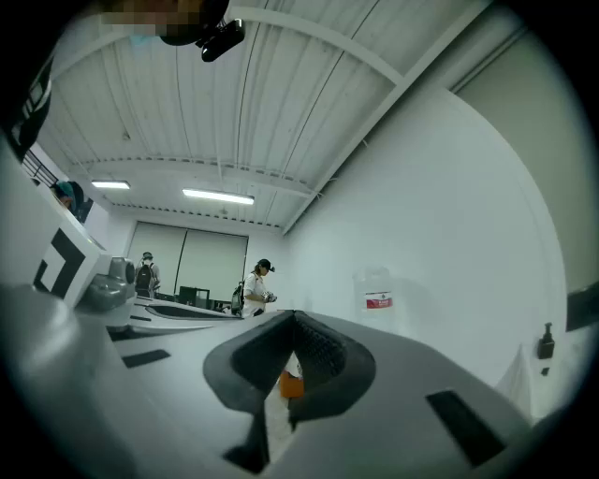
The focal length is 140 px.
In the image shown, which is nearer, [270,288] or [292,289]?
[292,289]

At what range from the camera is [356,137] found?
4.189ft

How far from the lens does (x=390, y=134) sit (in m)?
1.040

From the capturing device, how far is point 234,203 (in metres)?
2.855

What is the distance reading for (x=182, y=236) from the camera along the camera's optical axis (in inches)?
124.80

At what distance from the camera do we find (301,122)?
1.323 m

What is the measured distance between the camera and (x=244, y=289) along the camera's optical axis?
69.06 inches

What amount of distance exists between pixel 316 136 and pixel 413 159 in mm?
1126

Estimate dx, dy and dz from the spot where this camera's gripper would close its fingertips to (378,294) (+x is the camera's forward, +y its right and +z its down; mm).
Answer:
(688, 519, 286)

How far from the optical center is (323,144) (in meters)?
1.588

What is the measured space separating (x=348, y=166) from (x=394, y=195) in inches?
35.57

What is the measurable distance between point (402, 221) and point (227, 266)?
3657 millimetres

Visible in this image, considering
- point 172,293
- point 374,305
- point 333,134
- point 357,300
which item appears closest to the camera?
point 374,305

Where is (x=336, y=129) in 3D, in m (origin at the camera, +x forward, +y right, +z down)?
(1.380, 0.455, -1.310)

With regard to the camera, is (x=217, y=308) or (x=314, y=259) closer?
(x=314, y=259)

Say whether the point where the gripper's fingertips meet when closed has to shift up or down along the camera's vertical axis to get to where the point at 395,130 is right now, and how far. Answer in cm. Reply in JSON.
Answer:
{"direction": "up", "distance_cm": 110.7}

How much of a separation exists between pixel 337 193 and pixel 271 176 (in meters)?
1.059

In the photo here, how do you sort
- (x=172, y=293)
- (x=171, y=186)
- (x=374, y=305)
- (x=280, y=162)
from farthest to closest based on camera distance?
(x=172, y=293) → (x=171, y=186) → (x=280, y=162) → (x=374, y=305)

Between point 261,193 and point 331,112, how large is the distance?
69.94 inches

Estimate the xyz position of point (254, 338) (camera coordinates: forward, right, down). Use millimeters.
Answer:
(64, -23, 51)

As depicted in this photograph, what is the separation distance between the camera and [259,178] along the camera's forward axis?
203.6 centimetres

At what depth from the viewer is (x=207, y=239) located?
340.4 centimetres

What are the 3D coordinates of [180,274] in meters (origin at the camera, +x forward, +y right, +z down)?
(2.899, -2.945, 0.846)

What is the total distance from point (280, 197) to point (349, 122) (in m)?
1.776

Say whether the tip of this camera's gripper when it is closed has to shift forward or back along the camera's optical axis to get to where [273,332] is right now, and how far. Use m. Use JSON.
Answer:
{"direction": "back", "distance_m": 0.026}

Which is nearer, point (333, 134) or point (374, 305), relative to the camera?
point (374, 305)

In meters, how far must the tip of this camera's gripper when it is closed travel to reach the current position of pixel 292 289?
3.060
